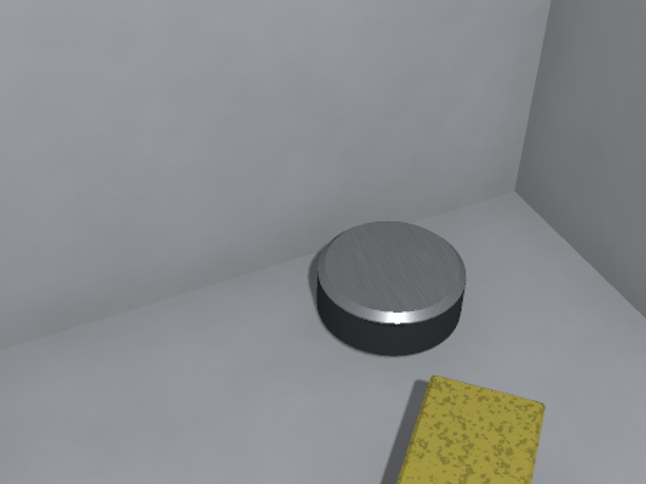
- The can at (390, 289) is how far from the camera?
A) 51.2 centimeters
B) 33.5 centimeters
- A)
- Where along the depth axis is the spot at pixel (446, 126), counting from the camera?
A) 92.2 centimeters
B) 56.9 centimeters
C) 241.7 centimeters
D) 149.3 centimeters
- B)
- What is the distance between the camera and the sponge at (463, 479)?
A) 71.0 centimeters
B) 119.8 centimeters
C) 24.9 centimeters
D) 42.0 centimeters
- D)
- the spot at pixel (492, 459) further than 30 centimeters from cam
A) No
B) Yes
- B)
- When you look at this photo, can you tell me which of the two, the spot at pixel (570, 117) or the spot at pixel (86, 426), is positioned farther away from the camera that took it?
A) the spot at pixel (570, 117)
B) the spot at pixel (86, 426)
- A)
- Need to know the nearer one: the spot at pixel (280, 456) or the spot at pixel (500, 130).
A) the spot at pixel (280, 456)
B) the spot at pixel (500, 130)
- A)
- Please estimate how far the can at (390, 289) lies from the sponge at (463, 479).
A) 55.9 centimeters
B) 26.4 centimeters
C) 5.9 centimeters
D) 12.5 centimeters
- D)
